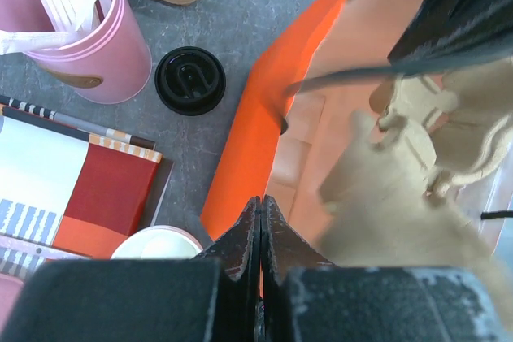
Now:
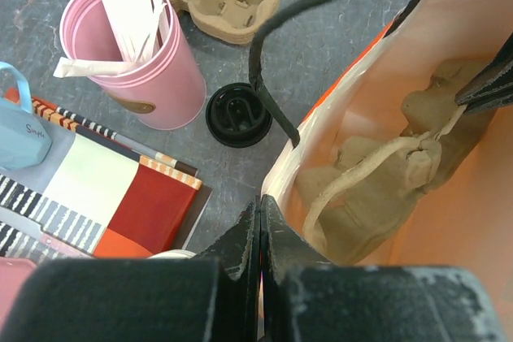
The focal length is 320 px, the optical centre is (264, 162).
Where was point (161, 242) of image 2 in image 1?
[128, 222]
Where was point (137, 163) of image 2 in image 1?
[87, 143]
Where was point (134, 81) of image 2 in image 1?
[79, 54]
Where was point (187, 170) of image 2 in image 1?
[144, 144]
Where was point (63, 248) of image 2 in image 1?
[15, 244]
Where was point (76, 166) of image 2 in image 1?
[13, 154]
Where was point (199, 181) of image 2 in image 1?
[159, 154]
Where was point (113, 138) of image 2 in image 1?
[52, 118]
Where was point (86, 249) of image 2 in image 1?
[44, 241]
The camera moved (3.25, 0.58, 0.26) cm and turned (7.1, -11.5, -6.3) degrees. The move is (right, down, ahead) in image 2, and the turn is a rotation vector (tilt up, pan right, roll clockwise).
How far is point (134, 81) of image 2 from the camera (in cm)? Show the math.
Match in image 1: (79, 54)
Lens distortion: small
Without the rotation = (79, 54) rotated by (-7.1, 11.5, 6.3) degrees = (170, 90)
Parallax in x = 170 − 134 = 36 px
Pixels from centre = 170 − 264 = -94 px
Depth = (focal length × move right − pixels from centre × move ahead) ÷ parallax = (320 × 3.25 − (-94) × 0.26) ÷ 36 = (1040 − (-24.44)) ÷ 36 = 1064.44 ÷ 36 = 29.6 cm
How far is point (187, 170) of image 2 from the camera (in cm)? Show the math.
Match in image 1: (144, 144)
Lens distortion: small
Without the rotation = (144, 144) rotated by (-7.1, 11.5, 6.3) degrees = (213, 175)
Parallax in x = 213 − 187 = 26 px
Pixels from centre = 213 − 264 = -51 px
Depth = (focal length × move right − pixels from centre × move ahead) ÷ parallax = (320 × 3.25 − (-51) × 0.26) ÷ 26 = (1040 − (-13.26)) ÷ 26 = 1053.26 ÷ 26 = 40.5 cm
